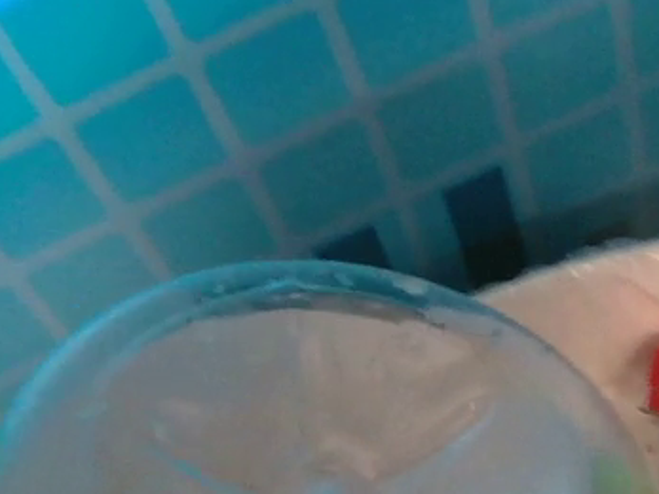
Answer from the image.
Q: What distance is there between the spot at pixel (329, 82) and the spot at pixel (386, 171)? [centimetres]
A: About 3.6 cm
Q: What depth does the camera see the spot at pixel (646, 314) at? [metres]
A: About 0.194 m
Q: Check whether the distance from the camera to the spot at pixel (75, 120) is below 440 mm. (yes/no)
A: Yes
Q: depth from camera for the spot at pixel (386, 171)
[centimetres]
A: About 22.2 cm
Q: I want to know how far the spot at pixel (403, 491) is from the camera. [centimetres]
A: About 7.3 cm
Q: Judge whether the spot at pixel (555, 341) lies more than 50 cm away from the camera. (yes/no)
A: No
